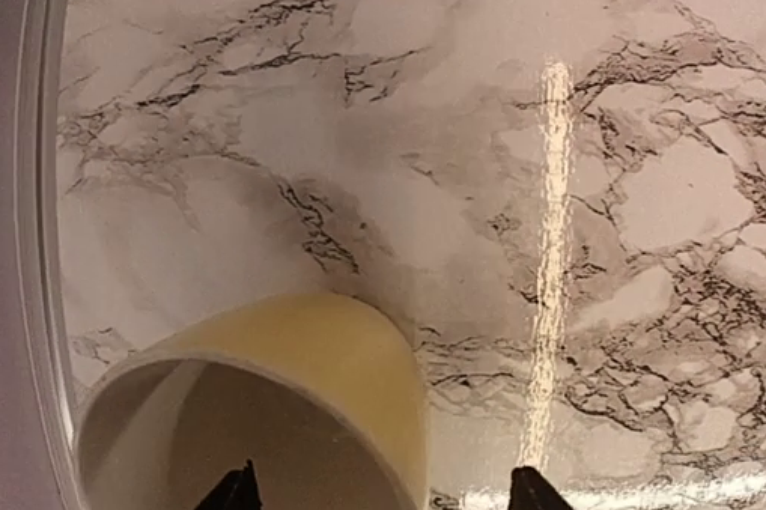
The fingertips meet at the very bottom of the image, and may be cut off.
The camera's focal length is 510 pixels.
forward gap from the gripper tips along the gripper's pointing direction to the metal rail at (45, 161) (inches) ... 5
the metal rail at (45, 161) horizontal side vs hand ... left
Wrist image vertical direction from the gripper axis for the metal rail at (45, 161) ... up
